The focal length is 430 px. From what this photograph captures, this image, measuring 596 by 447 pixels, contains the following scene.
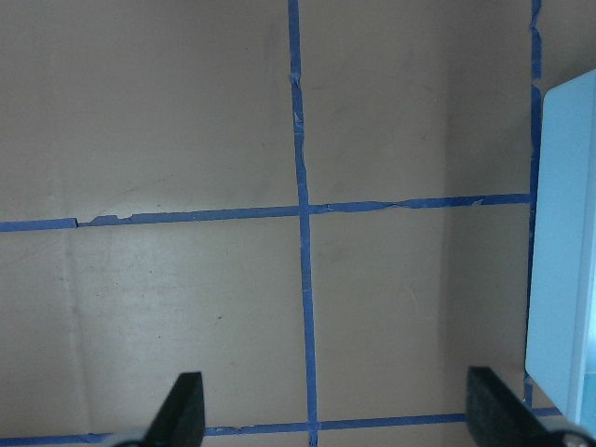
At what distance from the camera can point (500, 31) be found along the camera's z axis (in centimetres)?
41.9

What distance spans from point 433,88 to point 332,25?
116mm

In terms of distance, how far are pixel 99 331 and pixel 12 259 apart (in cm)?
11.5

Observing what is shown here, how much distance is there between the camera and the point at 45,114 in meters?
0.423

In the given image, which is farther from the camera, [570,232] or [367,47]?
[367,47]

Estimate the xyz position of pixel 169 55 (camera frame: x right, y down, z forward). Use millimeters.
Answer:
(-130, -160, 417)

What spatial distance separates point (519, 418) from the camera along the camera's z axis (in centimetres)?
11.2

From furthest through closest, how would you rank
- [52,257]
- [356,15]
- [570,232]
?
[52,257] > [356,15] > [570,232]

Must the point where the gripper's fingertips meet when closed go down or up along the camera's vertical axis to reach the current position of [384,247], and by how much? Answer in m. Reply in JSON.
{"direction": "up", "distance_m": 0.032}

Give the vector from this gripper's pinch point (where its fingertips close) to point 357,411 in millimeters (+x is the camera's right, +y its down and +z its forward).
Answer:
(48, 151, 315)

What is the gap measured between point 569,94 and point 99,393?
1.824ft

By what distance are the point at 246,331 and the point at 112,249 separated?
16.4cm

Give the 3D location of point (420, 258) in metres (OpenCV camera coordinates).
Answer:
(0.122, 0.040, 0.451)

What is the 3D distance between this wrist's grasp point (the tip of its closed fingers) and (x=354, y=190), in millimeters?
297

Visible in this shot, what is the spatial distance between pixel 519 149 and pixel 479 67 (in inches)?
3.62

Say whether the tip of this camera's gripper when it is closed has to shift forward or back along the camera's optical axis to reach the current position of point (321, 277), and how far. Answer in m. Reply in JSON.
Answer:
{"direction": "forward", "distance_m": 0.293}

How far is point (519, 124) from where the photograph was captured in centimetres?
43.3

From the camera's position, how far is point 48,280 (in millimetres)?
447

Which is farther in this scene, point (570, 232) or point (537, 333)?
point (537, 333)

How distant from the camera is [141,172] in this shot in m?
0.433

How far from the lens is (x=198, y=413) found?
13.8 centimetres

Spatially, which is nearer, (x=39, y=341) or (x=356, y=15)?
(x=356, y=15)

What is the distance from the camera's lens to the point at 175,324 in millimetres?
457

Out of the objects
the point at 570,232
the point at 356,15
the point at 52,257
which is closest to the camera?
the point at 570,232

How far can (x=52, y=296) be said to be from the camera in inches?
17.70

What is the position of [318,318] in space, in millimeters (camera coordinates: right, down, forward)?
(16, 105, 459)

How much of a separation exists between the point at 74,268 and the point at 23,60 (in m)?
0.211
